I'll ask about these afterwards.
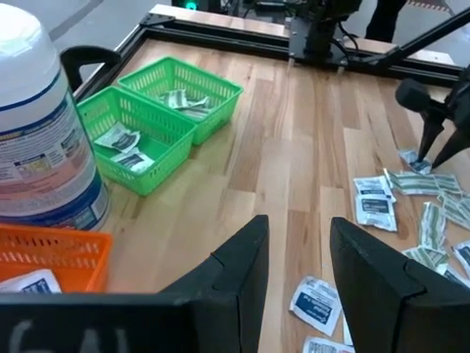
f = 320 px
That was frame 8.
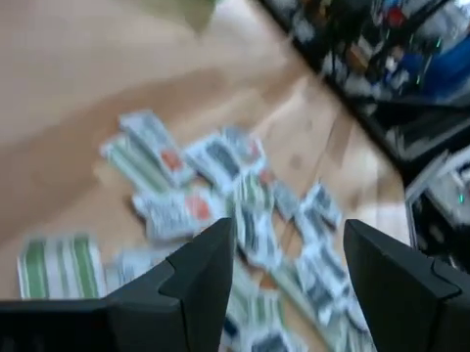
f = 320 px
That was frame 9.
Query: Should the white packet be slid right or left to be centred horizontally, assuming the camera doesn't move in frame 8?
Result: Left
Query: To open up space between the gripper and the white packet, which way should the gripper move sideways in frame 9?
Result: Right
